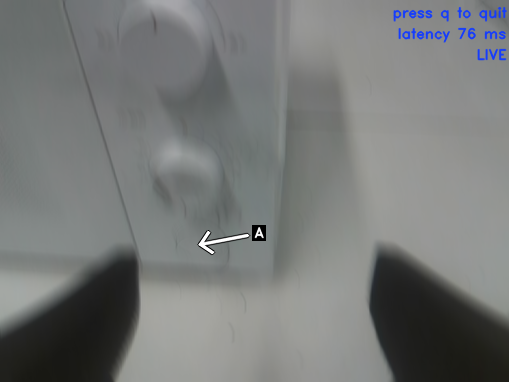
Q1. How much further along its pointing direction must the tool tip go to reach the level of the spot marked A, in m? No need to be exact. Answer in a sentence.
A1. Moving straight along its axis, the tool tip reaches the level of the spot marked A after 0.13 m.

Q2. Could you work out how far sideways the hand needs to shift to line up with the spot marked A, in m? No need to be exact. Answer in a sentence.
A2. Compared with the fingertips, the spot marked A sits off to the side by 0.03 m to the left.

